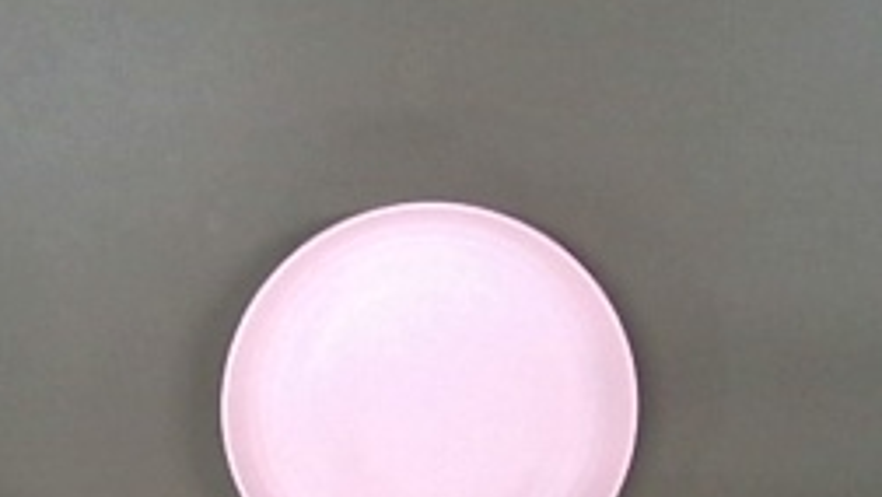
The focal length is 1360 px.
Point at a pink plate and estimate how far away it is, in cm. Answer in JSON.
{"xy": [428, 407], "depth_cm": 67.0}
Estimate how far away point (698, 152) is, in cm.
65.5
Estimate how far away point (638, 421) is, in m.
0.671
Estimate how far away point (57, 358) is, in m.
0.672
